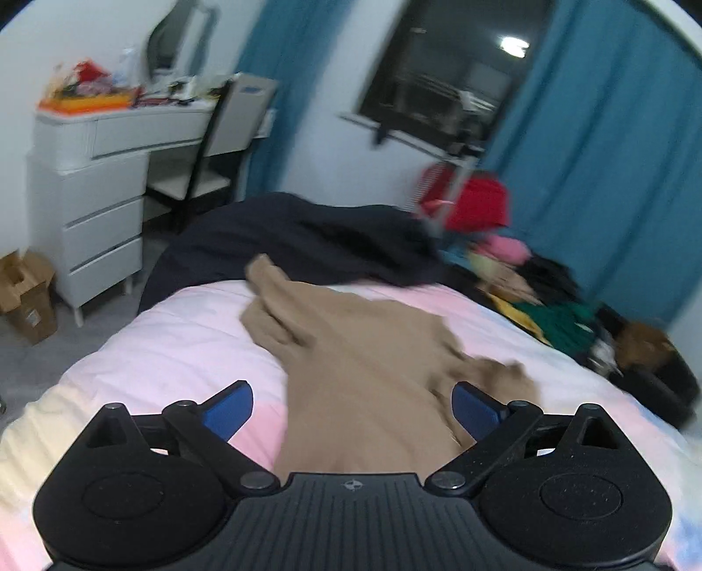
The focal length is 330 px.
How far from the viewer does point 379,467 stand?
320mm

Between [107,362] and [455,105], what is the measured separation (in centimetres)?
192.9

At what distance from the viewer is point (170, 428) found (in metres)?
0.080

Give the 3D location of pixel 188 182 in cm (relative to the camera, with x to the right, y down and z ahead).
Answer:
(-66.7, -49.8, 115.6)

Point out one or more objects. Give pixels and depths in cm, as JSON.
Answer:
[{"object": "fabric", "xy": [373, 374], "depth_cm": 41.9}]

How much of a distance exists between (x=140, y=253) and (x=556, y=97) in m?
2.061

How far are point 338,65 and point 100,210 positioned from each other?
56.84 inches

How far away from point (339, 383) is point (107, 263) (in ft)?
3.762

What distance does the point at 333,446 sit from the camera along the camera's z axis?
32.4 centimetres

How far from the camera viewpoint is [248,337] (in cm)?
40.8

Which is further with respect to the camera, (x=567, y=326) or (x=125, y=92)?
(x=567, y=326)

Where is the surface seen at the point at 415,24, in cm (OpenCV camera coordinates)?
(35.9, -161.5, 135.9)

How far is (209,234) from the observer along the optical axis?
0.485 meters

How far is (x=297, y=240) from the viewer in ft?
1.695

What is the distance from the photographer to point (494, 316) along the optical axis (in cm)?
69.1

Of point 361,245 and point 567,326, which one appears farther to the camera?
point 567,326

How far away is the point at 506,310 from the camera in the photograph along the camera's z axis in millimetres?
1222

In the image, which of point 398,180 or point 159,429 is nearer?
point 159,429
